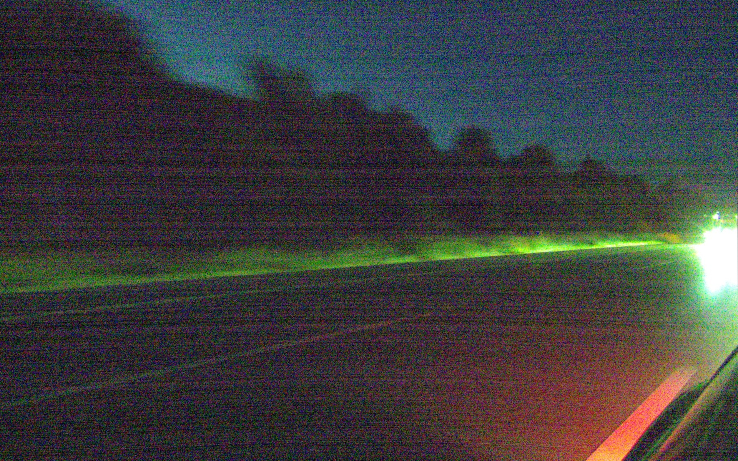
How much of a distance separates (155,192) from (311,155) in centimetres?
839

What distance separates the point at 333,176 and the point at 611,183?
1840 inches

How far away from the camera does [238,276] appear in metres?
11.1

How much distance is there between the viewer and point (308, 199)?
17767 millimetres

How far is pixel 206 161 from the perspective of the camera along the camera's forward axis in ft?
50.4

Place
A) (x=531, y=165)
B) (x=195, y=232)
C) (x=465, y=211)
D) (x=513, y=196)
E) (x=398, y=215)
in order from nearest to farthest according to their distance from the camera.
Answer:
(x=195, y=232)
(x=398, y=215)
(x=465, y=211)
(x=513, y=196)
(x=531, y=165)

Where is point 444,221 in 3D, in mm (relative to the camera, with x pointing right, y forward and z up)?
(4969, 23616, 287)

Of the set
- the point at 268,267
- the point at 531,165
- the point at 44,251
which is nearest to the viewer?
the point at 44,251

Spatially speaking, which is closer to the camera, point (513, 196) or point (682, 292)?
point (682, 292)

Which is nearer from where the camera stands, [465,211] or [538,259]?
[538,259]

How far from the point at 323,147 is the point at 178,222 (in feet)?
28.9

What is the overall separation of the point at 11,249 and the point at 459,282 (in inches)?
449

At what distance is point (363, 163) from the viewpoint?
24.1 m

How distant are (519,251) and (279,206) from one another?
14177 mm

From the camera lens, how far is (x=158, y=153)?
14682mm

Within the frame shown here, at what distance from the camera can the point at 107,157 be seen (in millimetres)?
13603

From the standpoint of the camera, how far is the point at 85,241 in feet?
37.6

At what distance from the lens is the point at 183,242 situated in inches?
488

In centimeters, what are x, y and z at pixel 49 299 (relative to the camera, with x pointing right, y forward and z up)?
(-614, 743, -138)

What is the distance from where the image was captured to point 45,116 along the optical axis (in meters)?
12.1

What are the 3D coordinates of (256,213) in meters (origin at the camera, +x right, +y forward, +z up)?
(-4.57, 16.30, 0.54)

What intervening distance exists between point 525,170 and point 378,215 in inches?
956

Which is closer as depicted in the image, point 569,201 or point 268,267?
point 268,267
